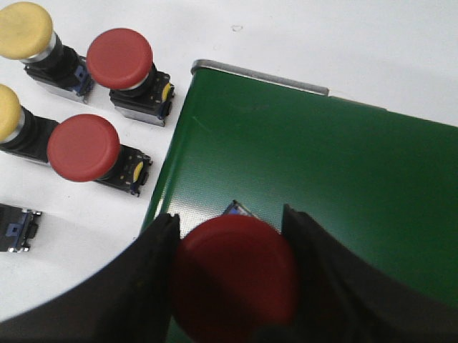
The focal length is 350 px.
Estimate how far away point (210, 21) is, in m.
0.290
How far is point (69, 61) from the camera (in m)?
0.240
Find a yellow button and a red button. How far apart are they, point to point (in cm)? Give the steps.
Yellow button: pixel (26, 23), depth ~ 20.7 cm
Red button: pixel (83, 146), depth ~ 18.7 cm
Gap across the image ~ 8.4 cm
Depth gap = 20.7 - 18.7 = 2.0 cm
Distance = sqrt(gap across the image**2 + depth gap**2) = sqrt(8.4**2 + 2.0**2) = 8.6 cm
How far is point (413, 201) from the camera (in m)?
0.180
